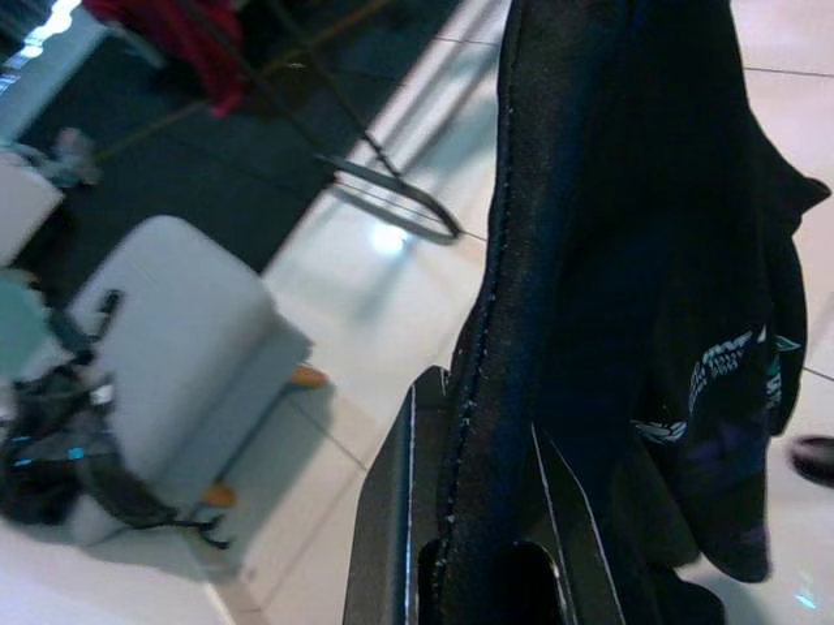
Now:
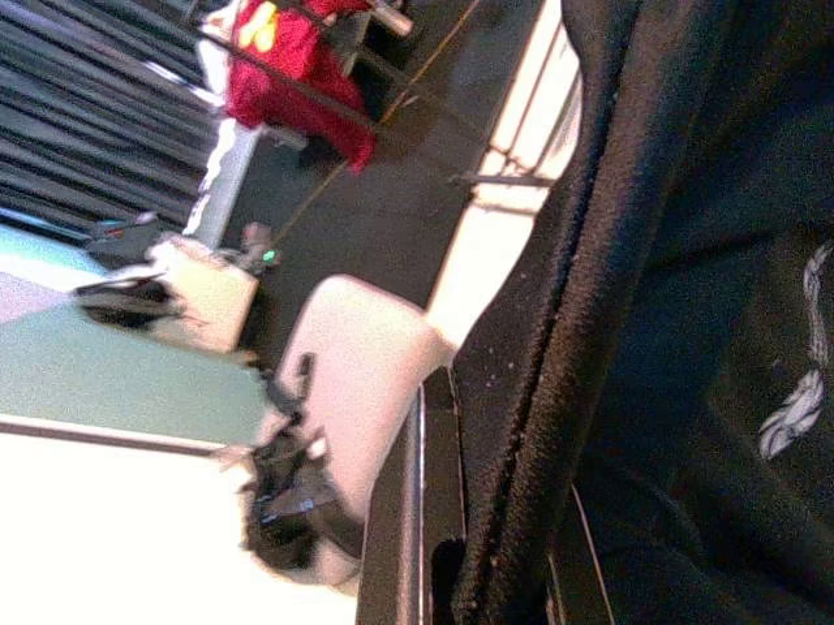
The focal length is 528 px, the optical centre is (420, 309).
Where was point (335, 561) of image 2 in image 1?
[94, 520]
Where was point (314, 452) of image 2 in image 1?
[98, 398]
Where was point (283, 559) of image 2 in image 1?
[28, 511]
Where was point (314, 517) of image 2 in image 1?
[81, 468]
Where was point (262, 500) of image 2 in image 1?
[18, 440]
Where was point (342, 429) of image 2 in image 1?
[138, 379]
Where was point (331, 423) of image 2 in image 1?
[126, 371]
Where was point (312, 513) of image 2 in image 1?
[79, 464]
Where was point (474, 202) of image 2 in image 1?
[334, 186]
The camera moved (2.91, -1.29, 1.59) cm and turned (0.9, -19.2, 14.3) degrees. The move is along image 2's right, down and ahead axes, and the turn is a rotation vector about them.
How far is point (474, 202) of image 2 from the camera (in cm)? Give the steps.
In image 1: (334, 186)
Lens distortion: small
Without the rotation = (334, 186) rotated by (-0.9, 19.2, -14.3) degrees = (484, 198)
Parallax in x = 484 − 474 = 10 px
Pixels from centre = 484 − 420 = 64 px
Depth = (focal length × move right − pixels from centre × move ahead) / parallax = (528 × 2.91 − 64 × 1.59) / 10 = (1536.48 − 101.76) / 10 = 1434.72 / 10 = 143.5 cm
